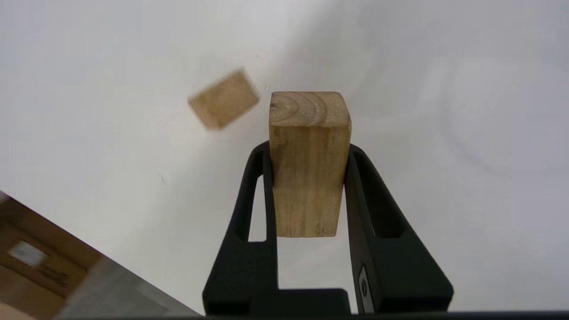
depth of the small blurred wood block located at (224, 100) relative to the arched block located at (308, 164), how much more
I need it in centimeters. Roughly 8.4 cm farther from the camera.
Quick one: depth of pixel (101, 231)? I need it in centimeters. Roughly 29.6 cm.
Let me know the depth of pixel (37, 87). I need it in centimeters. Close to 22.3 cm.
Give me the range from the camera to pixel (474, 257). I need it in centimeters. Somewhere near 24.0 cm.
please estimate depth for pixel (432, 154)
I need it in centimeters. It's roughly 20.0 cm from the lens.
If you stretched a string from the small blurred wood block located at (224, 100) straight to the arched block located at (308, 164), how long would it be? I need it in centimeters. Just about 10.7 cm.
